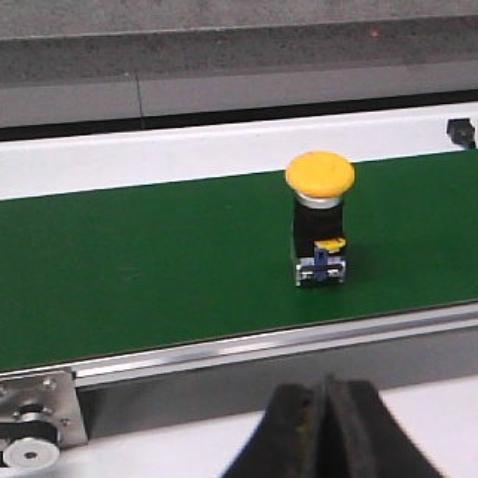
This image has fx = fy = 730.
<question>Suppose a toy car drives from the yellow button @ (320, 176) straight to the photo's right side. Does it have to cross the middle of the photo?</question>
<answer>no</answer>
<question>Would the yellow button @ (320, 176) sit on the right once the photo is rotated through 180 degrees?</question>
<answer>no</answer>
